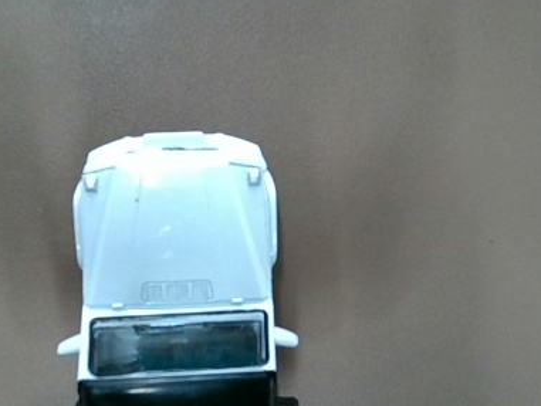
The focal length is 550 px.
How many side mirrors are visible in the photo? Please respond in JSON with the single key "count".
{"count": 2}

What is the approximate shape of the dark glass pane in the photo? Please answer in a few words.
A wide rectangle

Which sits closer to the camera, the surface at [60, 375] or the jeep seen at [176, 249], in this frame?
the jeep seen at [176, 249]

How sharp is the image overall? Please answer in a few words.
Slightly soft and grainy

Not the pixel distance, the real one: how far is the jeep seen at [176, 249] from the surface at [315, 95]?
About 6.1 cm.

